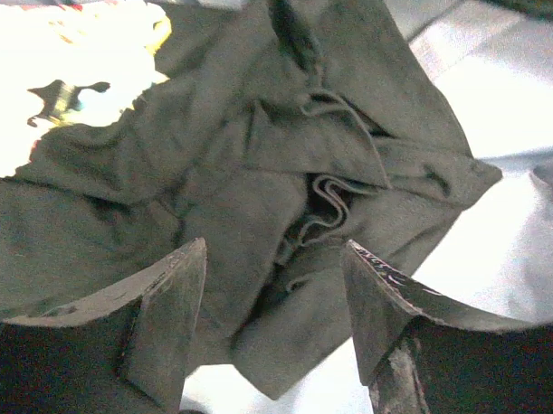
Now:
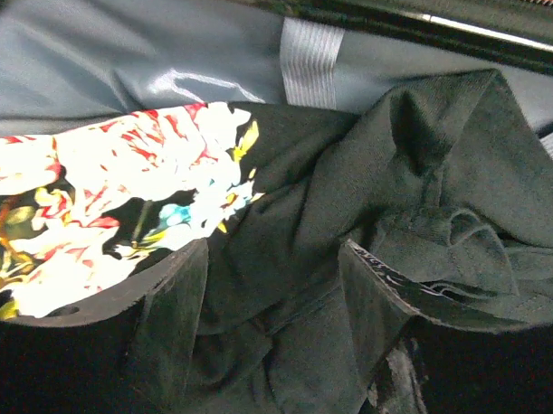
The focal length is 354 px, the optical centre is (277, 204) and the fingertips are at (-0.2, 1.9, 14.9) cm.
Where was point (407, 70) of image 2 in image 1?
out of view
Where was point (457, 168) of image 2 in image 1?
[337, 65]
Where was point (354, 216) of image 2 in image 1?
[241, 99]
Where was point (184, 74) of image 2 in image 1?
out of view
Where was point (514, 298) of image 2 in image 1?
[392, 195]
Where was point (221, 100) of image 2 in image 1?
out of view
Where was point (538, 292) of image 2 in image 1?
[414, 191]
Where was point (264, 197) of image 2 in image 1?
[168, 81]
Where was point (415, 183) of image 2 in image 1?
[300, 77]
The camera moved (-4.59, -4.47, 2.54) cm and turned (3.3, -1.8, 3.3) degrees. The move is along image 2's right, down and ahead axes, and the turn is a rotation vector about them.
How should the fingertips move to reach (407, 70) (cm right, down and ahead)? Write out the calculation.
In image 1: out of view, so can't triangulate
Depth by eye: about 13.9 cm
Right of the camera: about 5.2 cm
Down from the camera: about -5.4 cm
Offset = (right, down, depth) - fingertips = (5.2, -5.4, 13.9) - (-0.2, 1.9, 14.9) = (5.4, -7.3, -1.0) cm
Between the fingers? no
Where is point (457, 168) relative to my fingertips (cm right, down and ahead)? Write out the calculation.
In image 1: (337, 65)
Lens distortion: small
Corrected for the turn = (337, 65) rotated by (-3.3, 1.8, -3.3) degrees = (340, 84)
Shift in x = 340 - 457 = -117 px
Pixels from centre = 340 - 277 = 63 px
Depth = (focal length * move right - pixels from centre * move ahead) / shift = (354 * (-4.59) - 63 * 2.54) / (-117) = (-1624.86 - 160.02) / (-117) = -1784.88 / (-117) = 15.3 cm
Right of the camera = (x - centre x) * depth / focal length = (457 - 277) * 15.3 / 354 = 7.8 cm
Down from the camera = (y - centre y) * depth / focal length = (168 - 204) * 15.3 / 354 = -1.6 cm
Offset = (right, down, depth) - fingertips = (7.8, -1.6, 15.3) - (-0.2, 1.9, 14.9) = (8.0, -3.5, 0.4) cm
Between the fingers? no
